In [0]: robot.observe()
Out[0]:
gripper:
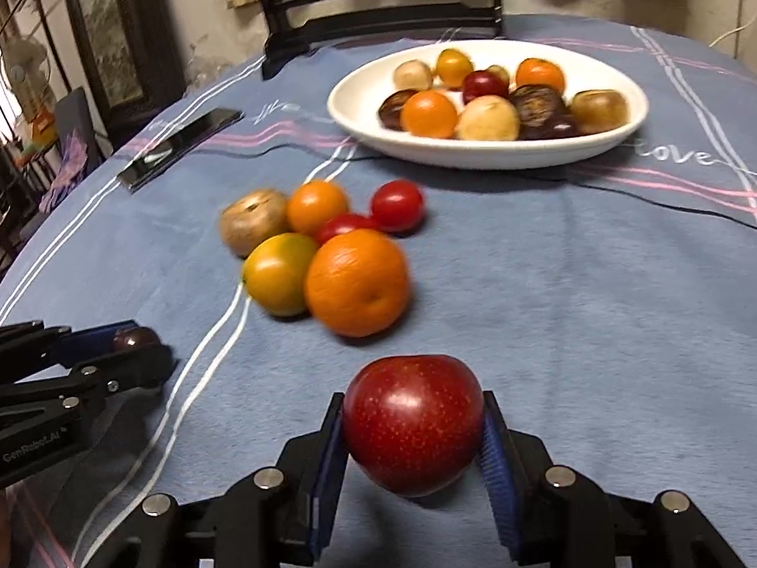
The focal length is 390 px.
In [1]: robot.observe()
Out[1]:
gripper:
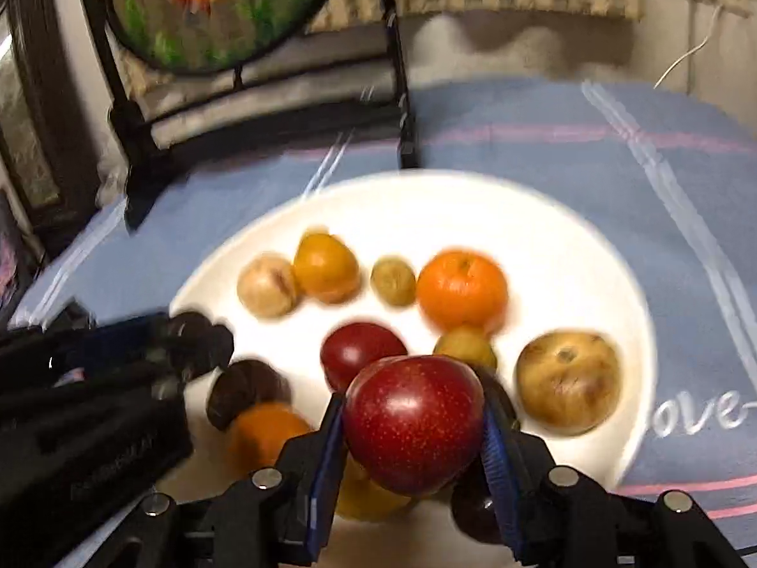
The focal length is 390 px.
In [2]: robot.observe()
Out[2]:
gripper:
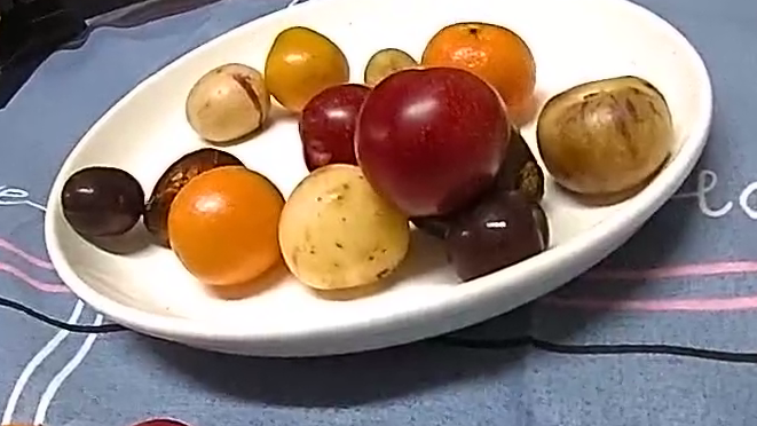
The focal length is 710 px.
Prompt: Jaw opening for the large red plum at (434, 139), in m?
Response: 0.041 meters

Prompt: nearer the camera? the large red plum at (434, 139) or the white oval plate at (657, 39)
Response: the large red plum

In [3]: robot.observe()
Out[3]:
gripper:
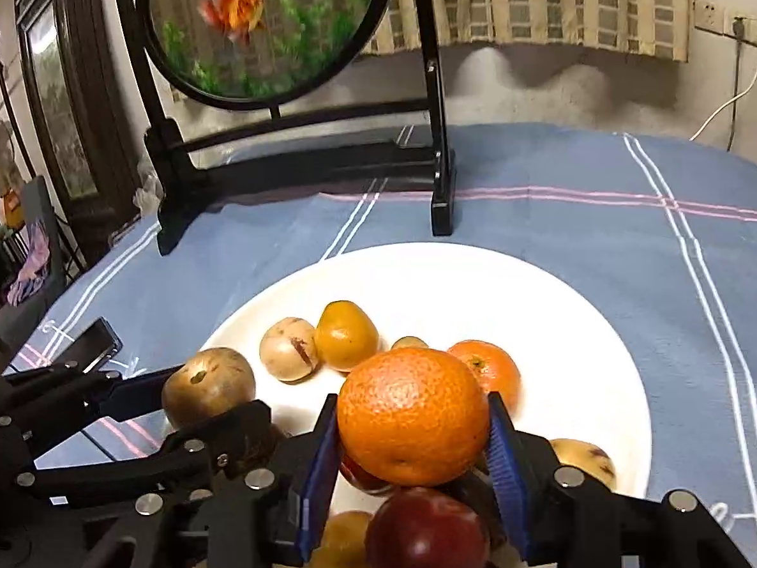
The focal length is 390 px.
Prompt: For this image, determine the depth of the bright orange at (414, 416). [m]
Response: 0.092 meters

